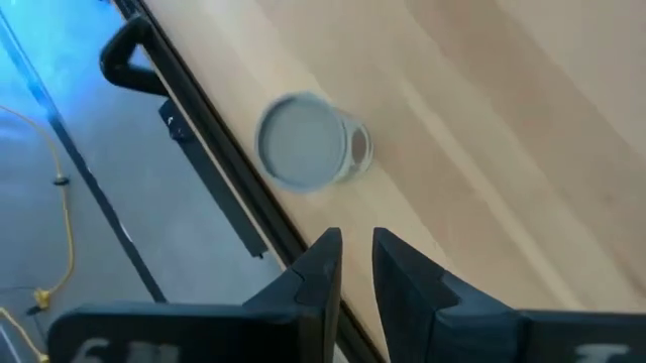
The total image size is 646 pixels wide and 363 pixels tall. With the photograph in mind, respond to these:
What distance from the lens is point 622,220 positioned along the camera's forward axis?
8.66 inches

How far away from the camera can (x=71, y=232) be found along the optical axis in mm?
1843

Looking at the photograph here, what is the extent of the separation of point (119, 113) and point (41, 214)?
3.001 ft

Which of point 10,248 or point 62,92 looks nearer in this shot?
point 62,92

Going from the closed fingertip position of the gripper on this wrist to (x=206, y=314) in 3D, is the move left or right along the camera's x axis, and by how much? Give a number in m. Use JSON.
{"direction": "left", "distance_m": 0.023}

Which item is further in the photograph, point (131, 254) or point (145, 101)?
point (131, 254)

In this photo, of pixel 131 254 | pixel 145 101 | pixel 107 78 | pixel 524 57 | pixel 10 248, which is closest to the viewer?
pixel 524 57

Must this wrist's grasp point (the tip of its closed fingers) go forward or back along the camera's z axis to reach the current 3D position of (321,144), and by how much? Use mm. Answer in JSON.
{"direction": "forward", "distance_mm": 103}

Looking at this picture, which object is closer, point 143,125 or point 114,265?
point 143,125

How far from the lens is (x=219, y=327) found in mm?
35

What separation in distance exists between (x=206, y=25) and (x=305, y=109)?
199mm

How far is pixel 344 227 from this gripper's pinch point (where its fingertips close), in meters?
0.18

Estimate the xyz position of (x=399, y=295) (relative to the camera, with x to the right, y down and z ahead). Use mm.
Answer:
(17, 26, 77)

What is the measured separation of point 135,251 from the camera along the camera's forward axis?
164.9 centimetres

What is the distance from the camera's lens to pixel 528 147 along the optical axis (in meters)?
0.24

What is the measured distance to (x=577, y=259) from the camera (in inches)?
9.08

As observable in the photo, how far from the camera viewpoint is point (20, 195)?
2010 mm

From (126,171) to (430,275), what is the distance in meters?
1.88

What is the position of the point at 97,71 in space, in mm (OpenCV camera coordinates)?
(-1183, -591, 1672)

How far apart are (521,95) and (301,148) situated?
165 mm

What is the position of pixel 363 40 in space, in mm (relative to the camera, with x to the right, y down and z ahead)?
(32, -123, 276)

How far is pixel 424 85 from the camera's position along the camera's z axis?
0.26 m

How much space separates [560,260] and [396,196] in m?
0.13

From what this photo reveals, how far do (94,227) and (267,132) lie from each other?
198.4 centimetres

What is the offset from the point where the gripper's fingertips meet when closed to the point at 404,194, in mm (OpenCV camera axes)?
(55, -12, 163)

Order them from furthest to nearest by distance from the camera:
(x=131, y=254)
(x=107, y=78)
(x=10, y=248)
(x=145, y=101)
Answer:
(x=10, y=248) → (x=131, y=254) → (x=145, y=101) → (x=107, y=78)

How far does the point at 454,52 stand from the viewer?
9.88 inches
